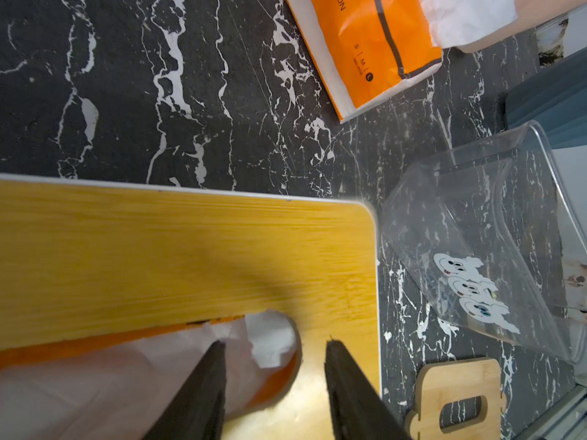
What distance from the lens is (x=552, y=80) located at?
377 mm

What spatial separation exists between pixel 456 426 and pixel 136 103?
0.460 m

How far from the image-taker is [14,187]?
66 mm

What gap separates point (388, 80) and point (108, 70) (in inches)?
8.04

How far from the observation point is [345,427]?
0.256 ft

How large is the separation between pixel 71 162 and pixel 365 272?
184mm

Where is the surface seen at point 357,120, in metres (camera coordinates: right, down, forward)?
(0.068, -0.101, 0.267)

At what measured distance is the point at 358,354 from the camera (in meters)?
0.123

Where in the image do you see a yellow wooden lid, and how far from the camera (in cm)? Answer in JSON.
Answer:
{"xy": [164, 247], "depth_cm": 8.4}

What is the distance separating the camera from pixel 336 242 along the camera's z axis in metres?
0.119

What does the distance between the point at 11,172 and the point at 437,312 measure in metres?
0.397

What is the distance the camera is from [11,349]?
6.5 centimetres

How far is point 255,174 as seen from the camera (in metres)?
0.205

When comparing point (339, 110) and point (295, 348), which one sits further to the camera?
point (339, 110)

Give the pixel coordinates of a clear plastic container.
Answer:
(488, 244)

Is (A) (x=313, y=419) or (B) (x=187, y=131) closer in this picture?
(A) (x=313, y=419)

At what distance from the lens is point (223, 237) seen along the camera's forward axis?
0.094 metres

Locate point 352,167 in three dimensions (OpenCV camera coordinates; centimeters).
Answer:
(6.0, -5.2, 25.9)

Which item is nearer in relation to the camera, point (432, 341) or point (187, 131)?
point (187, 131)
